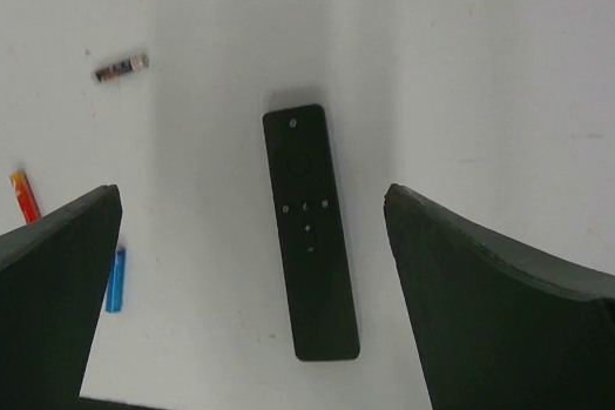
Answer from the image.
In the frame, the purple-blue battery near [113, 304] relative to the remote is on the left.
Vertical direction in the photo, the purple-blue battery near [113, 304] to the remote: up.
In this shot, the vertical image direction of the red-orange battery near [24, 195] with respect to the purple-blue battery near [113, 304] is up.
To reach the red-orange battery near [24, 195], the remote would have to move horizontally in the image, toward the left.
